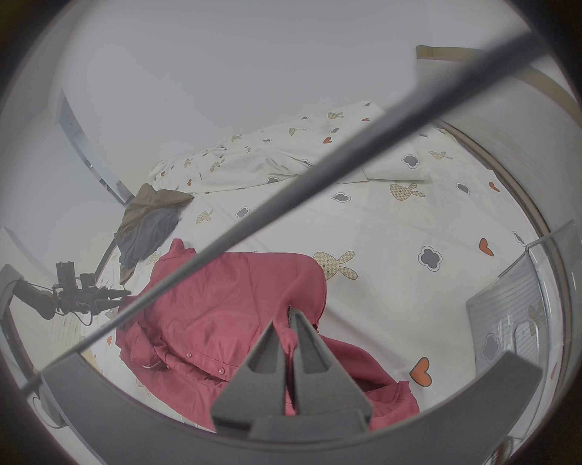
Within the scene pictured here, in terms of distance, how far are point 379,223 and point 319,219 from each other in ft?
0.42

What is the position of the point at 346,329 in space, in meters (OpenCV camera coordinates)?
(0.083, 0.143, 0.201)

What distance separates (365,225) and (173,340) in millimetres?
480

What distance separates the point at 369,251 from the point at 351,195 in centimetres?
15.7

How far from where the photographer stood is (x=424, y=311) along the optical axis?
0.570 feet

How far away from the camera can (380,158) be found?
1.081 ft

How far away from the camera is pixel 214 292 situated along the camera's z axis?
28.0 centimetres

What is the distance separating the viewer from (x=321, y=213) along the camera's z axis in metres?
0.35

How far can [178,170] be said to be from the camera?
2.725 ft

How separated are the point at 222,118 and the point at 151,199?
659mm

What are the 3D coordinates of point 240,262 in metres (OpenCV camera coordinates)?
(-0.096, 0.059, 0.291)

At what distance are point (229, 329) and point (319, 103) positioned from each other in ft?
3.33

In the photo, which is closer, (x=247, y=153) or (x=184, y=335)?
(x=184, y=335)

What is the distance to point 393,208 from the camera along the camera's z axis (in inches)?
11.91

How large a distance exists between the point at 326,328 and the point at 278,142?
0.70 meters

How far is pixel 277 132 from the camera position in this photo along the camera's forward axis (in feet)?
2.24

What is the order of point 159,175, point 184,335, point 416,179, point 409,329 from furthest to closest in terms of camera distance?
point 159,175 > point 416,179 > point 184,335 > point 409,329

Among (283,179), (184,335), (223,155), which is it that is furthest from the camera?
(223,155)

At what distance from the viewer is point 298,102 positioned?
2.313 ft

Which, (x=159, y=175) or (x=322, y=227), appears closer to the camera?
(x=322, y=227)

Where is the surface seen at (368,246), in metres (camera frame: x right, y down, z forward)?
(0.144, 0.026, 0.271)

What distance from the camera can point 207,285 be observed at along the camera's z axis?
29.4 cm

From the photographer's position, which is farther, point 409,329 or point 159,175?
point 159,175
